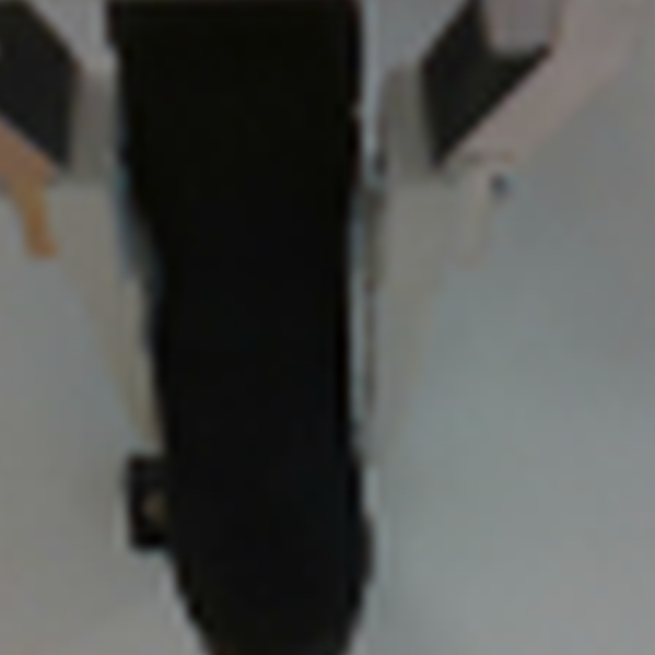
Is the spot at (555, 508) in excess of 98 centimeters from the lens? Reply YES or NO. NO
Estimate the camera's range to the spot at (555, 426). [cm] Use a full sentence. The distance between the lens and the spot at (555, 426) is 42.3 centimeters.
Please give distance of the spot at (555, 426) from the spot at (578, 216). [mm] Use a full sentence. The distance from the spot at (555, 426) to the spot at (578, 216) is 76 millimeters.
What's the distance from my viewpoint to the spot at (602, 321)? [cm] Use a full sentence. Measured from the camera, the spot at (602, 321) is 40.6 centimeters away.
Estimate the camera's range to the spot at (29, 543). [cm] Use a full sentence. From the viewpoint of this photo, the spot at (29, 543) is 42.5 centimeters away.
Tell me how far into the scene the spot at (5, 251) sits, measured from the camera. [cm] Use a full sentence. Looking through the camera, the spot at (5, 251) is about 38.1 centimeters away.
